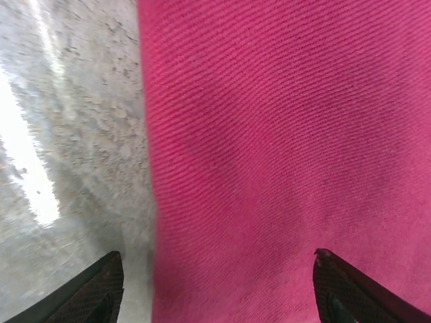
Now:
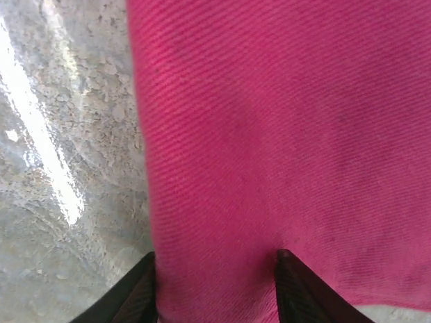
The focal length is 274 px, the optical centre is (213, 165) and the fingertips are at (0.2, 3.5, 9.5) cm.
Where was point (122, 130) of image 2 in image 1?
[128, 166]
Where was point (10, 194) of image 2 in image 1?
[19, 223]
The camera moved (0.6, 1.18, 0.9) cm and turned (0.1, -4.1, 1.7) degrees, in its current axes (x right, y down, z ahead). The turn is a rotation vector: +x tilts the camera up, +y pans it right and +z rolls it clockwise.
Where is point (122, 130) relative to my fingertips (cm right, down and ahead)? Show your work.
In image 1: (128, 166)
Lens distortion: small
Without the rotation = (128, 166) rotated by (-0.1, 4.1, -1.7) degrees = (149, 169)
Parallax in y = 169 - 130 = 39 px
Pixels from centre = 169 - 165 = 4 px
Depth = (focal length × move down - pixels from centre × move ahead) / parallax = (274 × 1.18 - 4 × 0.9) / 39 = (323.32 - 3.6) / 39 = 319.72 / 39 = 8.2 cm
Right of the camera = (x - centre x) × depth / focal length = (122 - 213) × 8.2 / 274 = -2.7 cm
Down from the camera = (y - centre y) × depth / focal length = (130 - 165) × 8.2 / 274 = -1.0 cm
From the fingertips = (right, down, depth) - fingertips = (-2.7, -1.0, 8.2) - (0.2, 3.5, 9.5) = (-2.9, -4.5, -1.3) cm
Between the fingers? no
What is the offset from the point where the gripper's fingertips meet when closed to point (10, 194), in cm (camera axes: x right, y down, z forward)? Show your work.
In image 1: (19, 223)
Lens distortion: small
Without the rotation = (19, 223) rotated by (-0.1, 4.1, -1.7) degrees = (49, 226)
Parallax in x = 49 - 10 = 39 px
Pixels from centre = 49 - 213 = -164 px
Depth = (focal length × move right - pixels from centre × move ahead) / parallax = (274 × 0.6 - (-164) × 0.9) / 39 = (164.4 - (-147.6)) / 39 = 312 / 39 = 8.0 cm
Right of the camera = (x - centre x) × depth / focal length = (10 - 213) × 8.0 / 274 = -5.9 cm
Down from the camera = (y - centre y) × depth / focal length = (194 - 165) × 8.0 / 274 = 0.8 cm
From the fingertips = (right, down, depth) - fingertips = (-5.9, 0.8, 8.0) - (0.2, 3.5, 9.5) = (-6.1, -2.7, -1.5) cm
Between the fingers? no
